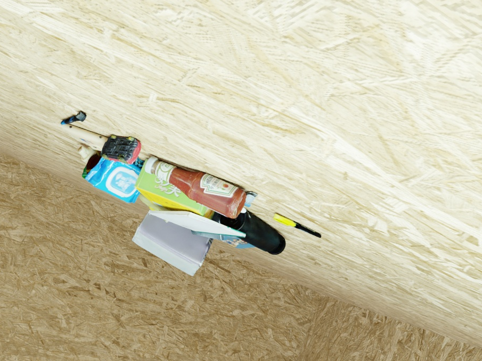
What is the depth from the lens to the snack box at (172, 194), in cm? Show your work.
Edge pixels: (137, 179), (213, 212)
Actual size across the line of sight ~ 18.8 cm
Size in the image = sqrt((213 - 137)**2 + (212 - 179)**2) = 83 px
Focal length ~ 490 px
Depth = focal length * actual size / size in the image = 490 * 18.8 / 83 = 111.0 cm
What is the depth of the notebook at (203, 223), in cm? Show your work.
Edge pixels: (148, 212), (245, 236)
Actual size across the line of sight ~ 22.9 cm
Size in the image = sqrt((245 - 148)**2 + (236 - 212)**2) = 100 px
Depth = focal length * actual size / size in the image = 490 * 22.9 / 100 = 112.2 cm
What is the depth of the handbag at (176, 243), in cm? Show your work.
Edge pixels: (137, 228), (204, 259)
Actual size across the line of sight ~ 20.5 cm
Size in the image = sqrt((204 - 137)**2 + (259 - 228)**2) = 74 px
Depth = focal length * actual size / size in the image = 490 * 20.5 / 74 = 135.7 cm
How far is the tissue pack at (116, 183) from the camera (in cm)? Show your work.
Edge pixels: (89, 170), (139, 194)
Actual size across the line of sight ~ 12.6 cm
Size in the image = sqrt((139 - 89)**2 + (194 - 170)**2) = 55 px
Depth = focal length * actual size / size in the image = 490 * 12.6 / 55 = 112.3 cm
